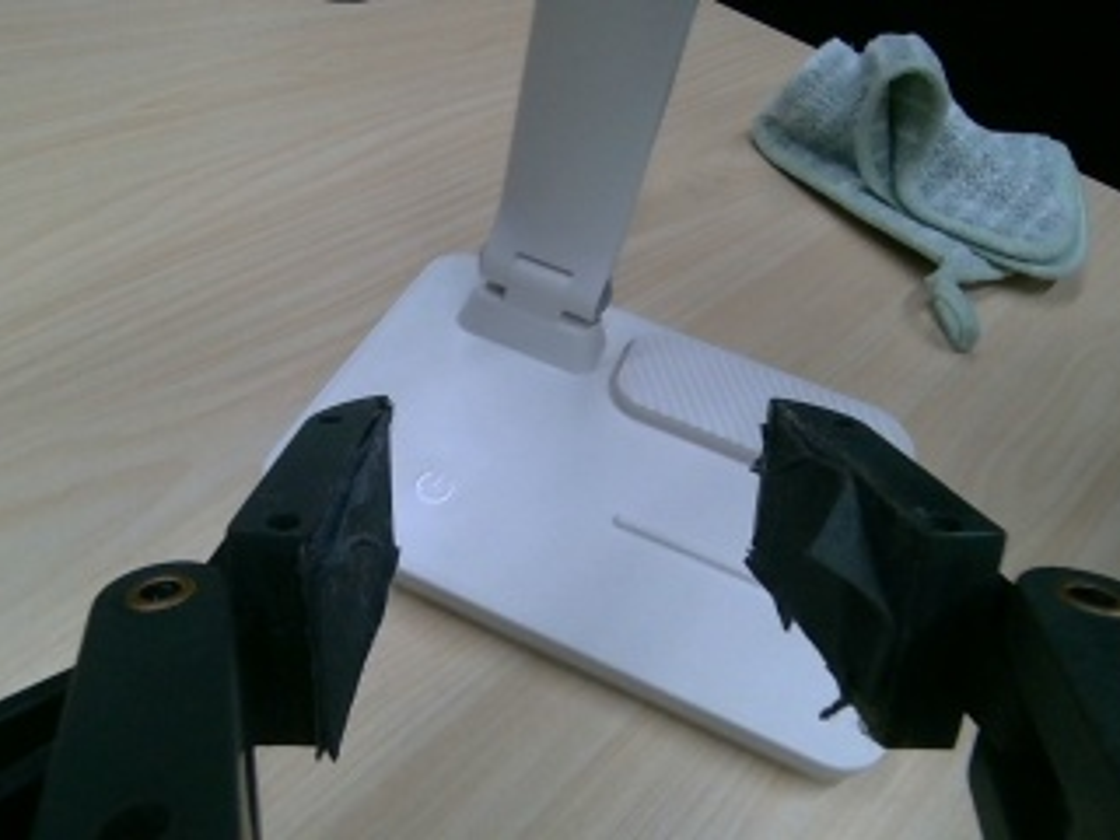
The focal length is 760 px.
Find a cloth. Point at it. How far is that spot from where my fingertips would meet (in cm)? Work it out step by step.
Where the fingertips would meet: pixel (577, 470), depth ≈ 11.4 cm
Cloth: pixel (939, 159), depth ≈ 35.5 cm
Ahead = object depth − fingertip depth = 35.5 − 11.4 = 24.1 cm
Right of the fingertips ≈ 19.1 cm
Down from the fingertips ≈ -13.1 cm
Total distance = √(ahead² + right² + down²) = √(24.1² + 19.1² + (-13.1)²) = 33.4 cm
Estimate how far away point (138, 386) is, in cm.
23.0
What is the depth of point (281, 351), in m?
0.249
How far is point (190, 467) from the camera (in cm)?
21.4
